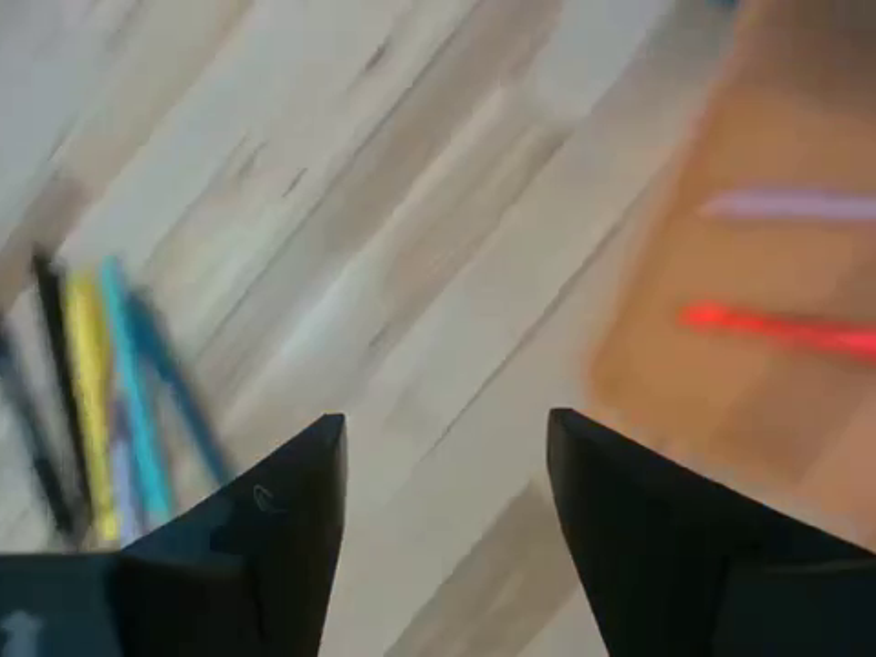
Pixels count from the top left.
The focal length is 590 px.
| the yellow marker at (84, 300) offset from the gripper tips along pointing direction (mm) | 199 |
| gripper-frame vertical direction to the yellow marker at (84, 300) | down |
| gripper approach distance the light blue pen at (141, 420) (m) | 0.168 |
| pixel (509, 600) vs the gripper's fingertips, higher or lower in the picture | lower |
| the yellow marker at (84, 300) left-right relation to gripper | left |
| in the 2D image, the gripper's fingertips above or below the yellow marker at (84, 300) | below |
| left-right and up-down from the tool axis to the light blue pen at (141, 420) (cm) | 13.6 left, 8.8 down |
